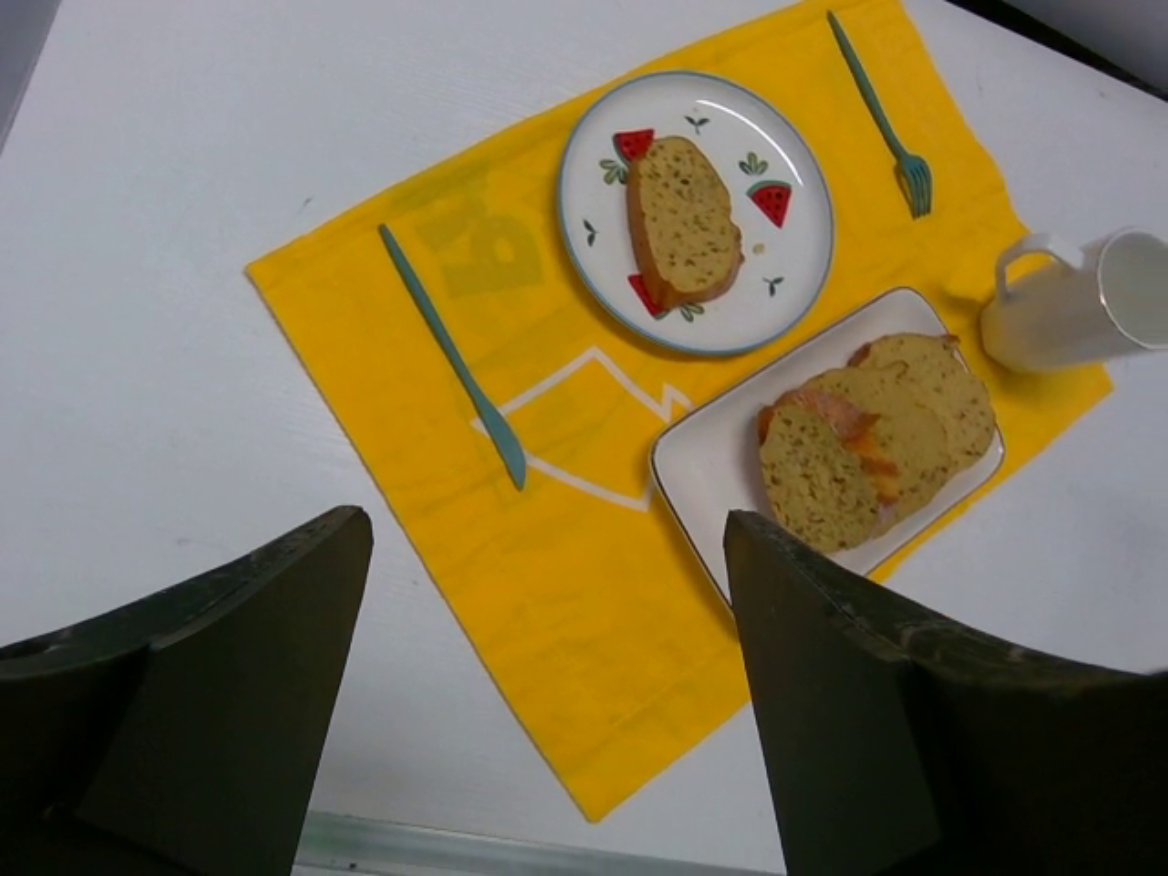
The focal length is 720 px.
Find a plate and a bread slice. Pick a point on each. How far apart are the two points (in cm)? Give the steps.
Plate: pixel (760, 156), depth ≈ 52.5 cm
Bread slice: pixel (687, 238), depth ≈ 47.7 cm
Difference in the image plane ≈ 9.7 cm
Depth difference = 52.5 - 47.7 = 4.8 cm
Straight-line distance = sqrt(difference in the image plane^2 + depth difference^2) = sqrt(9.7^2 + 4.8^2) = 10.8 cm
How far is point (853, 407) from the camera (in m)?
0.451
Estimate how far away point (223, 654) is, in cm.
8.9
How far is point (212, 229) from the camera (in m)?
0.433
